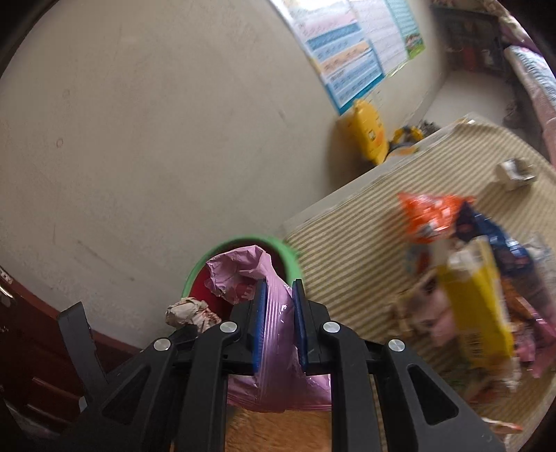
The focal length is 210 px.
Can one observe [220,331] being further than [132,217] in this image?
No

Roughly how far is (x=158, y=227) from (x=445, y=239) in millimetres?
548

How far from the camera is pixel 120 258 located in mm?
424

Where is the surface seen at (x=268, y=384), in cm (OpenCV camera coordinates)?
(-0.5, 7.5, 8.8)

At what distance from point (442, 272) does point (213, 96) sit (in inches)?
20.71

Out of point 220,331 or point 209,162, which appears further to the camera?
point 209,162

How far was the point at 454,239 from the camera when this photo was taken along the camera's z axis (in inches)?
6.72

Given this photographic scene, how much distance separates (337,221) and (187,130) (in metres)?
0.372

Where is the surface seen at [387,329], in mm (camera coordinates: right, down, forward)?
(125, 109, 204)

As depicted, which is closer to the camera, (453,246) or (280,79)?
(453,246)

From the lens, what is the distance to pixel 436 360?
152 mm

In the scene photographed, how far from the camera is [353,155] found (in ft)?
2.425

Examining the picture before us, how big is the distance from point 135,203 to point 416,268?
53.1 centimetres

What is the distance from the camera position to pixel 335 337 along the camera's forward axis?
0.068 m

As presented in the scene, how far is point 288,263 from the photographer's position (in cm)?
29.5

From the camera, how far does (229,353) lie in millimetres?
66

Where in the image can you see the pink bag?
(243,275)

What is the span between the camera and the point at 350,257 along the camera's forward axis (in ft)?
0.928
